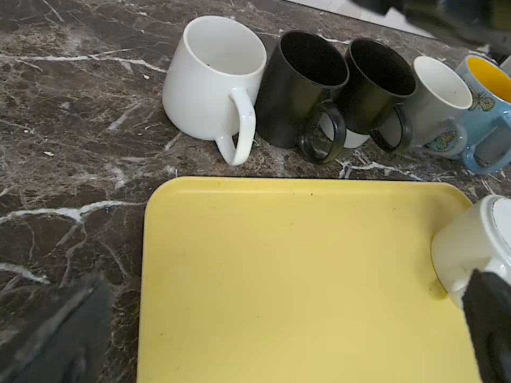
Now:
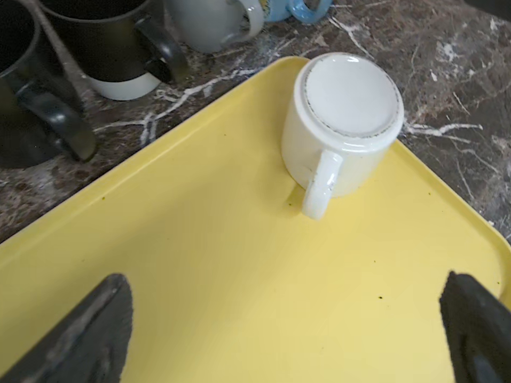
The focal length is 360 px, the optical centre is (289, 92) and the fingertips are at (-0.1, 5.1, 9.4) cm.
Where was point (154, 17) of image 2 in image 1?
[405, 106]
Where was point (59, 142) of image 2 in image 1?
[303, 142]
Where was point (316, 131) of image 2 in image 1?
[494, 241]
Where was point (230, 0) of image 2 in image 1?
[443, 124]
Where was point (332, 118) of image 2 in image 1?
[509, 240]
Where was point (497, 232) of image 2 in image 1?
out of view
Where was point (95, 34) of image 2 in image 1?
[363, 95]
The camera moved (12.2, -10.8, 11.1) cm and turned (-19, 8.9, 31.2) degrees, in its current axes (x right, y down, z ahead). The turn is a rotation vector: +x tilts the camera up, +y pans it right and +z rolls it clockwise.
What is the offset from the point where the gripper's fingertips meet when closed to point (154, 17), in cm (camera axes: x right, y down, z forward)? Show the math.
In image 1: (405, 106)
Lens distortion: small
Without the rotation = (405, 106) rotated by (19, -8.9, -31.2) degrees = (311, -60)
Shift in x = 311 - 154 = 157 px
Pixels from centre = 311 - 289 = 22 px
Depth = (focal length * move right - pixels from centre * move ahead) / shift = (360 * 12.2 - 22 * 11.1) / 157 = (4392 - 244.2) / 157 = 4147.8 / 157 = 26.4 cm
Right of the camera ≈ -9.9 cm
Down from the camera ≈ -5.1 cm
Offset = (right, down, depth) - fingertips = (-9.9, -5.1, 26.4) - (-0.1, 5.1, 9.4) = (-9.8, -10.2, 17.0) cm
Is that point where the fingertips would close? no
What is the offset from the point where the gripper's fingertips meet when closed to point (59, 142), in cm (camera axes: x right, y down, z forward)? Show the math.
In image 1: (303, 142)
Lens distortion: small
Without the rotation = (303, 142) rotated by (19, -8.9, -31.2) degrees = (241, 28)
Shift in x = 241 - 59 = 182 px
Pixels from centre = 241 - 289 = -48 px
Depth = (focal length * move right - pixels from centre * move ahead) / shift = (360 * 12.2 - (-48) * 11.1) / 182 = (4392 - (-532.8)) / 182 = 4924.8 / 182 = 27.1 cm
Right of the camera ≈ -17.4 cm
Down from the camera ≈ 3.5 cm
Offset = (right, down, depth) - fingertips = (-17.4, 3.5, 27.1) - (-0.1, 5.1, 9.4) = (-17.3, -1.6, 17.7) cm
Is that point where the fingertips would close? no
